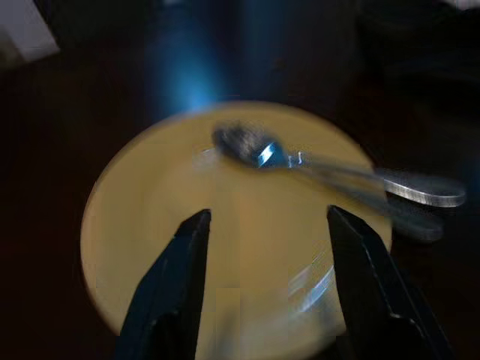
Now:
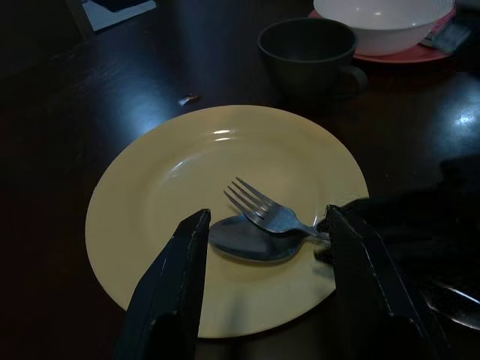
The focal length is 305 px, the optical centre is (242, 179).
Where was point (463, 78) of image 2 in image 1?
out of view
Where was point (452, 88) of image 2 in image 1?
out of view
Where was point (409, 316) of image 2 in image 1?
on the gripper
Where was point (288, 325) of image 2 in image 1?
hidden
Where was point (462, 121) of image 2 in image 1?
out of view
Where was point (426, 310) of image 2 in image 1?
on the gripper
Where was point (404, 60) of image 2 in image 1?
out of view
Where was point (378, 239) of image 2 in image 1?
on the gripper
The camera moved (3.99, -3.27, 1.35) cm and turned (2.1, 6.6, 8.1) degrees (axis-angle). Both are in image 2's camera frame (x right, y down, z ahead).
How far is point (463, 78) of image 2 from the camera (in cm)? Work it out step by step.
Same point in image 1: out of view, so can't triangulate
Depth by eye ≈ 32.7 cm
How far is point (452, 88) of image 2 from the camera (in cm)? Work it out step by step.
Same point in image 1: out of view, so can't triangulate
Depth by eye ≈ 31.8 cm
